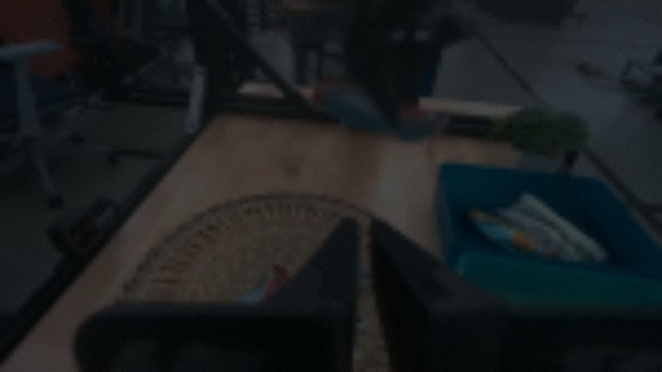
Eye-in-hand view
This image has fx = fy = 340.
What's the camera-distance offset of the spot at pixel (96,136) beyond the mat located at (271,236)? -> ~1.79 metres.
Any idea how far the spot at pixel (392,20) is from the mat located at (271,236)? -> ~0.32 metres.
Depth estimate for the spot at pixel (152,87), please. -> ~0.82 metres.
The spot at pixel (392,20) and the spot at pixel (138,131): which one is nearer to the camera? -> The spot at pixel (392,20).
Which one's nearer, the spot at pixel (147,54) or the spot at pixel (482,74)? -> The spot at pixel (147,54).
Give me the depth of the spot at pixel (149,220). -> ~0.49 metres.
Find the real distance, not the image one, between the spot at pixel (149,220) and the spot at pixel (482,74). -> ~4.06 metres.
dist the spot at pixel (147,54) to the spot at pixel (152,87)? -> ~2.56 metres.
